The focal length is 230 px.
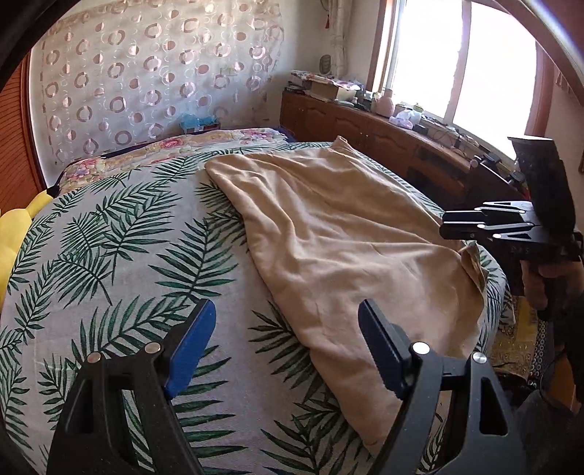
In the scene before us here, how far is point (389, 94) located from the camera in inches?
49.77

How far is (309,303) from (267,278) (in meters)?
0.042

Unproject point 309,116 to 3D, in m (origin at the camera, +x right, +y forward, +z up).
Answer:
(0.205, 1.698, 1.102)

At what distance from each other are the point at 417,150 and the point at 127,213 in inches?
53.45

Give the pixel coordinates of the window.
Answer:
[471,62]

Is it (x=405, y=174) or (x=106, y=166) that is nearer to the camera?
(x=106, y=166)

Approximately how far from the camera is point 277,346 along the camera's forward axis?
0.143 meters

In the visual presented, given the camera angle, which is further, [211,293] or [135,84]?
[135,84]

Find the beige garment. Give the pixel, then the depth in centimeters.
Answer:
(347, 234), 22.0 centimeters

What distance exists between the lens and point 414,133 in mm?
1103

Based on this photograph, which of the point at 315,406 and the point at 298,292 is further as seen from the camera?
the point at 298,292

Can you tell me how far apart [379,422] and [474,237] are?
17.2 centimetres

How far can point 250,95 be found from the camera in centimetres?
171.2

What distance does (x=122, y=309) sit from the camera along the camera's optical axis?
5.47 inches

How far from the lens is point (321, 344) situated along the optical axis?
5.03 inches

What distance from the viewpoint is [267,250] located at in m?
0.192

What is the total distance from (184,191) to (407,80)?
1967 millimetres

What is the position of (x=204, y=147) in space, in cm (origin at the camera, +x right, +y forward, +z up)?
(-43.1, 106.9, 52.4)

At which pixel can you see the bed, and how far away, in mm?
(110, 256), 171 mm

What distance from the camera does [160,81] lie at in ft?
4.045
